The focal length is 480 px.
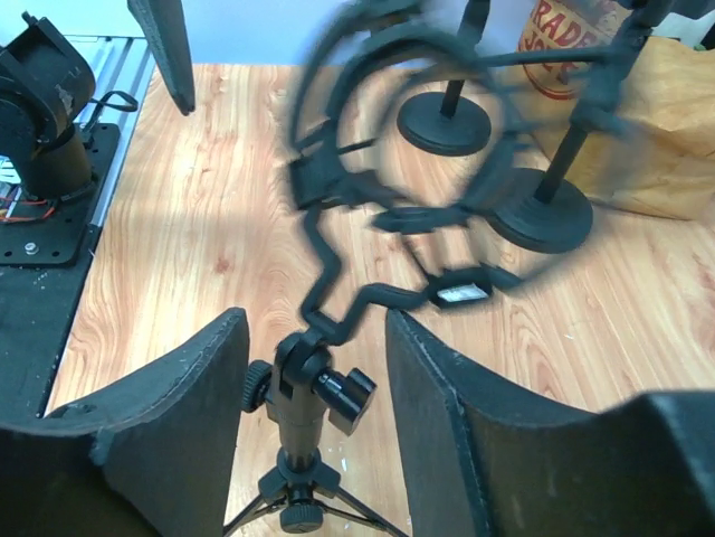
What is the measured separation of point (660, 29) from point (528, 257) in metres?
0.365

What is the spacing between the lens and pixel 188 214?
0.453m

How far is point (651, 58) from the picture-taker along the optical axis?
0.535 meters

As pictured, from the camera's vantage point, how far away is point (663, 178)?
19.38 inches

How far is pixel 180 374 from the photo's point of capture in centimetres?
9.0

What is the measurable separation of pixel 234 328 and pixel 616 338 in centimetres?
39.0

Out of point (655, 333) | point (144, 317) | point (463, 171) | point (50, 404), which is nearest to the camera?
point (50, 404)

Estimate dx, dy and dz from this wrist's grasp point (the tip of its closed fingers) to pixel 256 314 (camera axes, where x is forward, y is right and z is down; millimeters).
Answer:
(245, -67, 21)

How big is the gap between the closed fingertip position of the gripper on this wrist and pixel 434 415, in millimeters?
65

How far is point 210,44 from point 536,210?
19.30 inches

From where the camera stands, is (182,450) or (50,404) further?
(50,404)

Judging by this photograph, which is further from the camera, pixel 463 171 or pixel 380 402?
pixel 463 171

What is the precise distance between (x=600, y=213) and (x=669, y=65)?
177 mm

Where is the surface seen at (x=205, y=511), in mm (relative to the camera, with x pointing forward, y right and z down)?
(94, -31, 49)

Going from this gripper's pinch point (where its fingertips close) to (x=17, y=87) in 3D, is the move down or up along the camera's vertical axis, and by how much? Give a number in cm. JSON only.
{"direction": "up", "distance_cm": 15.0}

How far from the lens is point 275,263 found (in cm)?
42.9

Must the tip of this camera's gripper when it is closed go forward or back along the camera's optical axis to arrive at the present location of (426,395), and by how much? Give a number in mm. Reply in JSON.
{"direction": "back", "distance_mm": 49}

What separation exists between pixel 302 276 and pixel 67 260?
0.203 meters

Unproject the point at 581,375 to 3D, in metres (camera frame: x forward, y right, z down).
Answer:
(0.394, 0.177, 0.085)

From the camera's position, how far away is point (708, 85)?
478 millimetres

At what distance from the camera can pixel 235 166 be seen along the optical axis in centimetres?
50.3

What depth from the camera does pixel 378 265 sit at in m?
0.441

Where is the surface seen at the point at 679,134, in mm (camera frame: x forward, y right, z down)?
(449, 288, -120)

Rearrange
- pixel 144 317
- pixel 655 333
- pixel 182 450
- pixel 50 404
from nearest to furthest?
1. pixel 182 450
2. pixel 50 404
3. pixel 144 317
4. pixel 655 333

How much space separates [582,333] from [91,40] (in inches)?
27.59

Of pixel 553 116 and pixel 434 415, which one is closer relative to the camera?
pixel 434 415

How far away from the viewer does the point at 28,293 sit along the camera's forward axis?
376 mm
